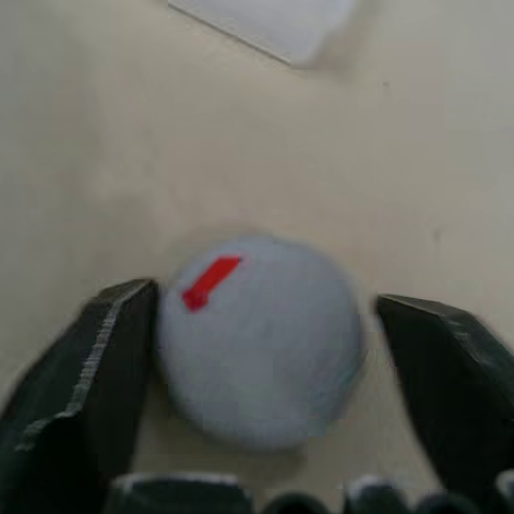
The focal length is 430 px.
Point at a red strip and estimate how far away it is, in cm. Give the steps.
Location: (195, 297)
Edges: (187, 306), (237, 256)
Span in pixels = √((237 - 187)² + (306 - 256)²) = 71 px
True span ≈ 1.6 cm
Distance from the camera = focal length · true span / span in pixels = 430 · 1.6 / 71 = 9.7 cm
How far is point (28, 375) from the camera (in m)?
0.06
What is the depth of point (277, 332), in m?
0.09
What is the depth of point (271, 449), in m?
0.08
